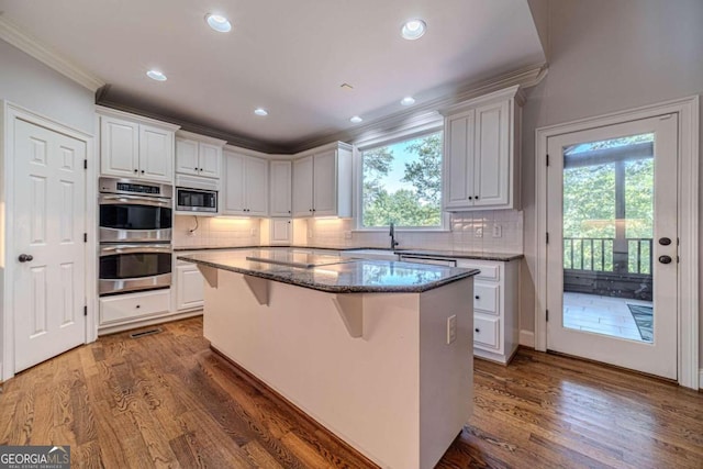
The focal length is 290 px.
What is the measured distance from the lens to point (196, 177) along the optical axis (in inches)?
153

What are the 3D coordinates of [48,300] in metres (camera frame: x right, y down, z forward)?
(-2.72, 0.59, 2.57)

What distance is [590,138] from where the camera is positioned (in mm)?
2516

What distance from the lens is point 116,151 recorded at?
3145 mm

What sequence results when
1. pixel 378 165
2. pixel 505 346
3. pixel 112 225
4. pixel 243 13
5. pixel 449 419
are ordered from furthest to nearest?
1. pixel 378 165
2. pixel 112 225
3. pixel 505 346
4. pixel 243 13
5. pixel 449 419

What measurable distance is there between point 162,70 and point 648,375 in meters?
4.93

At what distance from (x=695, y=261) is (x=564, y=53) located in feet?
6.62

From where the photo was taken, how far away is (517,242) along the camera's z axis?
288 cm

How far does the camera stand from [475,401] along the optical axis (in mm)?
1935

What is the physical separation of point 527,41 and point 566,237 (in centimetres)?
172

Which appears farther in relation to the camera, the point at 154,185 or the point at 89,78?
the point at 154,185

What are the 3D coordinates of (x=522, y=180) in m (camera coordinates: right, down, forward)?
(1.70, -0.54, 2.85)

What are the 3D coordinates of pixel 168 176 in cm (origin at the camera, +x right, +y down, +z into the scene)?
(-228, -72, 356)

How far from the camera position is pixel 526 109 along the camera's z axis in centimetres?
283

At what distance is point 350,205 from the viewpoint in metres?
4.36

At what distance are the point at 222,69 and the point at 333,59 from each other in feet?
3.49

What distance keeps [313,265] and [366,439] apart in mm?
947

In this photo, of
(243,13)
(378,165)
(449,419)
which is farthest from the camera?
(378,165)

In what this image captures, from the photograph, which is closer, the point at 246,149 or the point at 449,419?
the point at 449,419

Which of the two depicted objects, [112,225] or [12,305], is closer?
[12,305]

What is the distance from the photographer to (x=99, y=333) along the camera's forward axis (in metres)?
3.11

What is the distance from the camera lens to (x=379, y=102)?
3.39 meters

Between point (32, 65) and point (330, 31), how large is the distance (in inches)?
97.5
